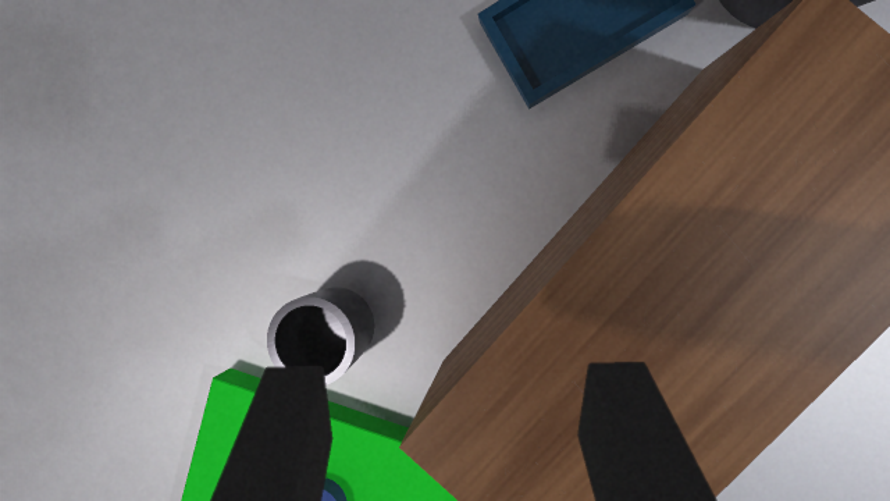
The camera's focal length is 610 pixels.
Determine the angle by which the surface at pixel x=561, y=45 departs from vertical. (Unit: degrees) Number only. 90
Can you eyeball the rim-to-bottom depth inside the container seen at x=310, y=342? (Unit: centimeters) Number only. 2.9
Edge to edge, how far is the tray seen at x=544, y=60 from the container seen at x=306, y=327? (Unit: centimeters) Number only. 10.1
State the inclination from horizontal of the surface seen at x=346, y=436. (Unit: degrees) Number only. 0
